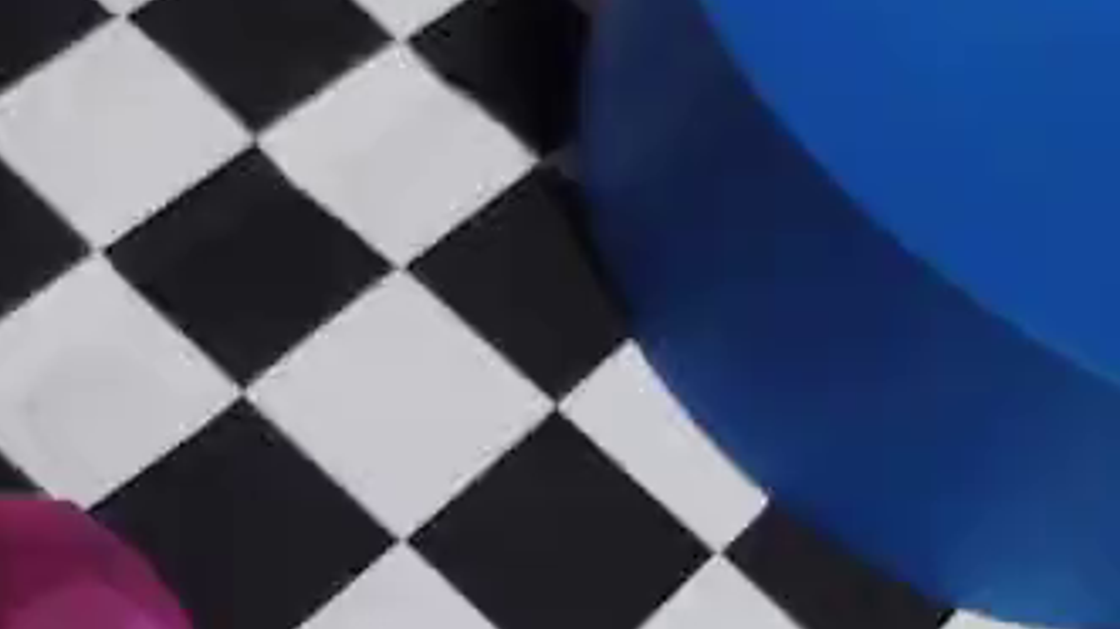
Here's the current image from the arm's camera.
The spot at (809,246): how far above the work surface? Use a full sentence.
Relative to the work surface, the height of the spot at (809,246) is 0.032 meters.
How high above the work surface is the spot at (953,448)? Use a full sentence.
Measured up from the work surface, the spot at (953,448) is at 0.022 meters.
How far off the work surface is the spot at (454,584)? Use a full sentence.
The spot at (454,584) is 0.000 meters above the work surface.
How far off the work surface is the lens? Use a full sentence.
The camera is 0.145 meters above the work surface.
